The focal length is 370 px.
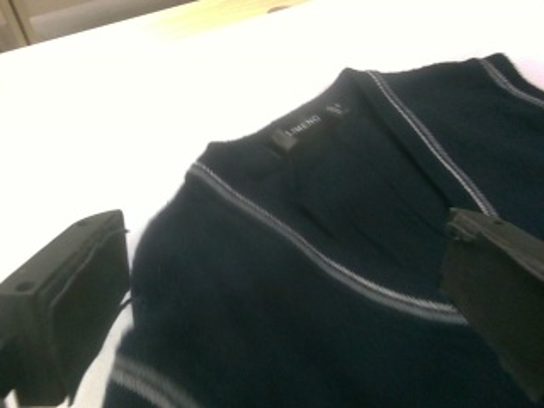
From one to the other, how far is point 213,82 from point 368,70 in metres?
0.127

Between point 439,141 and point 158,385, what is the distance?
0.225 meters

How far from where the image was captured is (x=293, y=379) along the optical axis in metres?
0.149

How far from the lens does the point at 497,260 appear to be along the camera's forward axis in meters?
0.080

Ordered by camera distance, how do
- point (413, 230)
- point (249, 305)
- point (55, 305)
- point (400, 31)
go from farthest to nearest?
point (400, 31), point (413, 230), point (249, 305), point (55, 305)

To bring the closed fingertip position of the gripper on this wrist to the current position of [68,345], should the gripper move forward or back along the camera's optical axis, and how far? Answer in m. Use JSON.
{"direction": "back", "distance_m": 0.047}

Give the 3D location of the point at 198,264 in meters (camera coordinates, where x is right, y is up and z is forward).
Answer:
(-0.035, -0.028, 0.171)

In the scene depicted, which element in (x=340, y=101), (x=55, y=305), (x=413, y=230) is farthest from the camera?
(x=340, y=101)

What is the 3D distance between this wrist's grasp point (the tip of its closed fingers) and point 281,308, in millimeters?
65

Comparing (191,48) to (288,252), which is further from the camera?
(191,48)

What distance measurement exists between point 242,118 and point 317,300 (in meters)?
0.139

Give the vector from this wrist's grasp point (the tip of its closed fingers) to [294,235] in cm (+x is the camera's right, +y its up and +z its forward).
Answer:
(1.0, -0.9, 7.8)

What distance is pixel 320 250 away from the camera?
0.188 m

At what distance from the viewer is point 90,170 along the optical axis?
20.9 cm

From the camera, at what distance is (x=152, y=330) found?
154mm

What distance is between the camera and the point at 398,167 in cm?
23.5

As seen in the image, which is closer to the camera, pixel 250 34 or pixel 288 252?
pixel 288 252

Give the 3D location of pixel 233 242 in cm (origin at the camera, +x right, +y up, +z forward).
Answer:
(-1.9, -1.9, 18.2)

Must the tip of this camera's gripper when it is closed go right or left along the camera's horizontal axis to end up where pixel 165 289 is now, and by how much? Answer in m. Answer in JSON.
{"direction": "left", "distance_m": 0.049}

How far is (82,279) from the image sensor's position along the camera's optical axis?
7.4 cm

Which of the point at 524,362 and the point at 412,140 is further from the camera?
the point at 412,140

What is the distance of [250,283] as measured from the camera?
0.169 metres

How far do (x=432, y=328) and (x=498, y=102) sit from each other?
0.688ft

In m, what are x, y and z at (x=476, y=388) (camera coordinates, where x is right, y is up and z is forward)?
(0.083, -0.075, 0.156)

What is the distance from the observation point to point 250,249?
181 millimetres

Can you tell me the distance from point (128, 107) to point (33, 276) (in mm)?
208

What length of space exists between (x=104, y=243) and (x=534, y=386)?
9.3 centimetres
